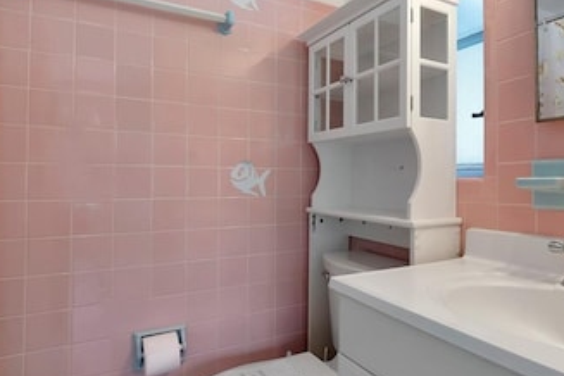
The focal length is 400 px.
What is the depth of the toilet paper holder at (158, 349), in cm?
133.3
